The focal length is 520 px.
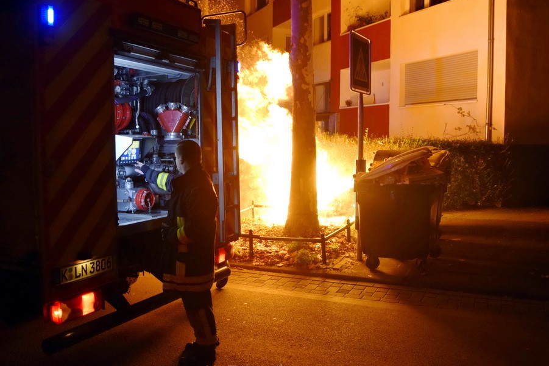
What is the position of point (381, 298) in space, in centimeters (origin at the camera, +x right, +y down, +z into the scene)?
(120, 129, 588)

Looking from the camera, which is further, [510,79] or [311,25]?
[510,79]

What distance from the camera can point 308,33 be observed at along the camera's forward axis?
8661mm

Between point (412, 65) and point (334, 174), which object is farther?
point (412, 65)

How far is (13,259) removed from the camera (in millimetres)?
3603

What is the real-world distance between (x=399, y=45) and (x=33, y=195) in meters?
15.9

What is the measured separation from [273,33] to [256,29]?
5.32 ft

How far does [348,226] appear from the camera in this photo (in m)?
8.62

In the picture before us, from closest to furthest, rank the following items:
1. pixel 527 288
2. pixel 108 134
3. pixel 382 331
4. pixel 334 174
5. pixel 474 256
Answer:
pixel 108 134 → pixel 382 331 → pixel 527 288 → pixel 474 256 → pixel 334 174

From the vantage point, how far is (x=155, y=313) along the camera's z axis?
5.35 meters

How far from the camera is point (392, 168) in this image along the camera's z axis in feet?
21.2

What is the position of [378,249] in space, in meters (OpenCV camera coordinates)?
(1.34, 0.85, 6.74)

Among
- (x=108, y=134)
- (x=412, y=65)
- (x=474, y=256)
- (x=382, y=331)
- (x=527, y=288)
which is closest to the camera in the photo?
(x=108, y=134)

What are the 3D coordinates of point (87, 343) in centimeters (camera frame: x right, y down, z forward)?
(-165, 142, 456)

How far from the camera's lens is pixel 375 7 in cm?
2059

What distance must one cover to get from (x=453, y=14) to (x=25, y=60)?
14.4 meters

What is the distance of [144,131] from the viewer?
562 centimetres

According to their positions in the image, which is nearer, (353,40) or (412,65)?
(353,40)

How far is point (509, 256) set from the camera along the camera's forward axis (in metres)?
7.65

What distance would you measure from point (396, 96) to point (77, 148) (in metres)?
15.2

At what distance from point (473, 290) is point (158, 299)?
366cm

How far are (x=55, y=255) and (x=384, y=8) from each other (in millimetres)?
19057

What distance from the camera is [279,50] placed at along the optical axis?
24.4 meters
